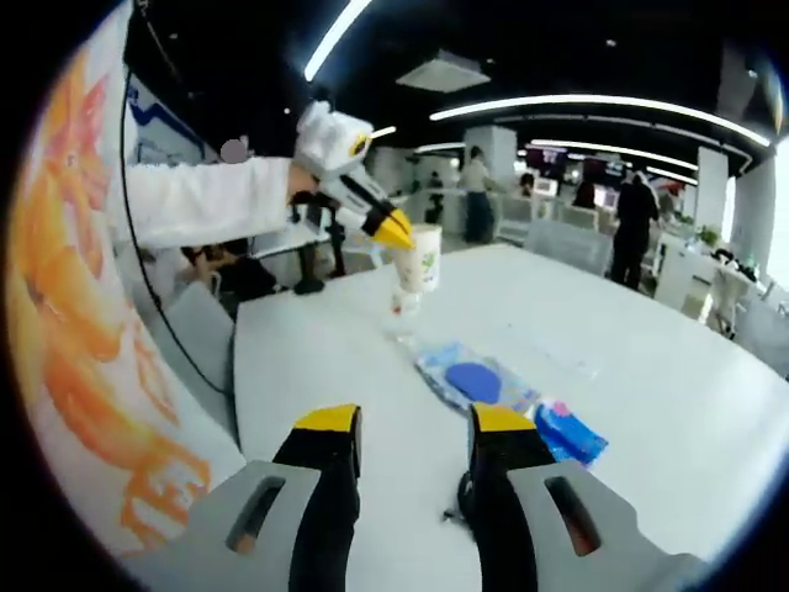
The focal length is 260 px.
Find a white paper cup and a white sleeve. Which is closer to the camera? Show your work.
White paper cup: pixel (417, 264), depth ~ 32.9 cm
White sleeve: pixel (206, 194), depth ~ 22.5 cm
Depths: 22.5 < 32.9
Closer to the camera: white sleeve
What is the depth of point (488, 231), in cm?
371.7
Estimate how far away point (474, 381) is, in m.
0.404
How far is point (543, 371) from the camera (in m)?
0.427
